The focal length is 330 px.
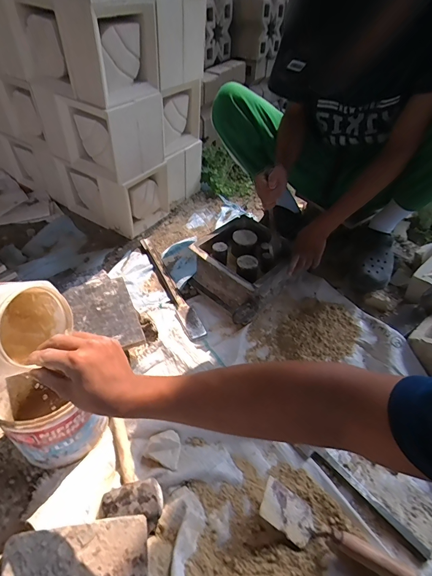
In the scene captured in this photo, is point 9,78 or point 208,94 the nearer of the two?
point 9,78

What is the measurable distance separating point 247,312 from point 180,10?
0.796m

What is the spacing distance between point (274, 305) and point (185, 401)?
0.642 meters

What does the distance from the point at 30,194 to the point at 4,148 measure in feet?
0.593

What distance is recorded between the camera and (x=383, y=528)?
592 millimetres

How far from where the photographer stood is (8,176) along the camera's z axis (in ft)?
4.285

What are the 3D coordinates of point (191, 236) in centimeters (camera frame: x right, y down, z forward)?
(-8.5, -17.6, 112.8)

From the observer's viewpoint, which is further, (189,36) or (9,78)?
(9,78)

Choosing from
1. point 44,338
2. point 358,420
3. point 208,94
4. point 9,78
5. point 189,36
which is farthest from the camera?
point 208,94

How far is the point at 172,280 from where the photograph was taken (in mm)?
978

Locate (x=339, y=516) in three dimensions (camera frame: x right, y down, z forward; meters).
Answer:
(0.227, 0.422, 0.604)

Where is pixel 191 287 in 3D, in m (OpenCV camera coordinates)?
(-0.073, -0.001, 0.979)

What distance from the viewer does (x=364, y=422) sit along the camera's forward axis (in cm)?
28.0

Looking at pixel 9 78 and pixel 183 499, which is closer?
pixel 183 499

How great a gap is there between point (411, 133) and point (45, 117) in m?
0.958

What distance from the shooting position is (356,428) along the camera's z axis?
0.935 feet

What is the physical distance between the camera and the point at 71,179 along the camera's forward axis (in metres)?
1.090

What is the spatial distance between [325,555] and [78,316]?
0.700m

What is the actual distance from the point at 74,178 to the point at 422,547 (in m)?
1.271

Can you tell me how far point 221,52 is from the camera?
1.256 metres

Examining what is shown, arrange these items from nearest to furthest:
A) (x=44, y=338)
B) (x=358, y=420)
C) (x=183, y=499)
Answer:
1. (x=358, y=420)
2. (x=44, y=338)
3. (x=183, y=499)

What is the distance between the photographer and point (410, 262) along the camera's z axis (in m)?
1.056

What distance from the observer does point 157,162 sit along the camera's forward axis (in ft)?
3.411
